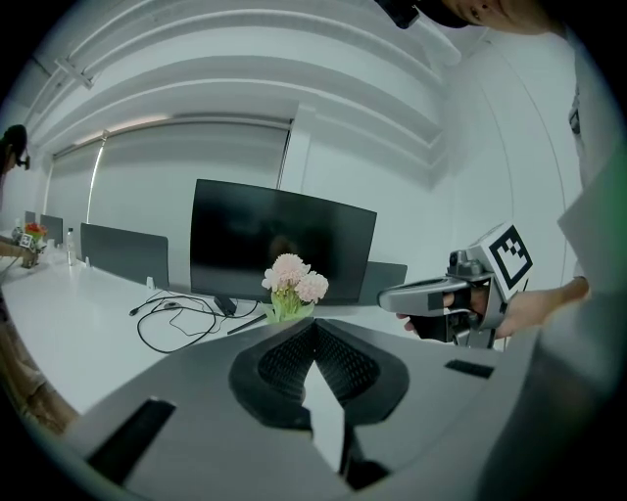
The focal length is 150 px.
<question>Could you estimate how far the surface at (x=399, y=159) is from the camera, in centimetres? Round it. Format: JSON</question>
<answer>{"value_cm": 76}</answer>
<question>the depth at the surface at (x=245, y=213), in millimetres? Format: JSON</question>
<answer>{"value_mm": 398}</answer>
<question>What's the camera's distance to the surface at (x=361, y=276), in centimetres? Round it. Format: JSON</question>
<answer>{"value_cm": 54}</answer>
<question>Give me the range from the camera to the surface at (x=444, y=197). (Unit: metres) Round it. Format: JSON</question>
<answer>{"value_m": 0.76}</answer>
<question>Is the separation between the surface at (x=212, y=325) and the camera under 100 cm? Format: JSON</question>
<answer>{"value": true}</answer>
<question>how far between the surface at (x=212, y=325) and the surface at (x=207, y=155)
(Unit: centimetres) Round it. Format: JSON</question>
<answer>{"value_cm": 90}</answer>
